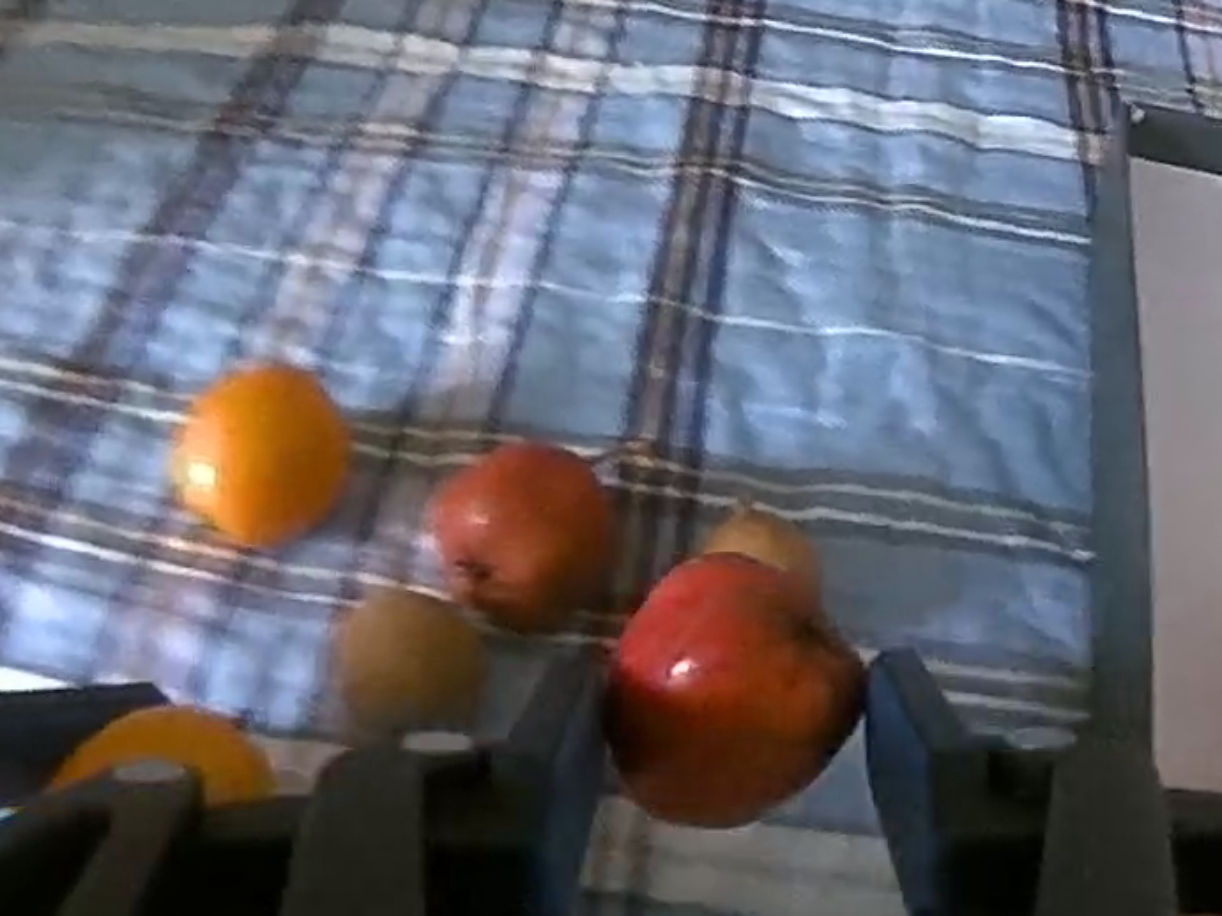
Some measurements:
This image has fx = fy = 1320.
- Putting the red fruit @ (x=522, y=527) into the spot the red apple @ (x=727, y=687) currently occupies means moving it which way in the image, left or right?
- Right.
- For an arm entering from the left edge of the camera's view, which of the red apple or the red fruit @ (x=522, y=527) is first in line?
- The red fruit.
- If the red fruit @ (x=522, y=527) gets picked up only if it is not closer to the camera than the red apple, does the red fruit @ (x=522, y=527) get picked up?
- Yes.
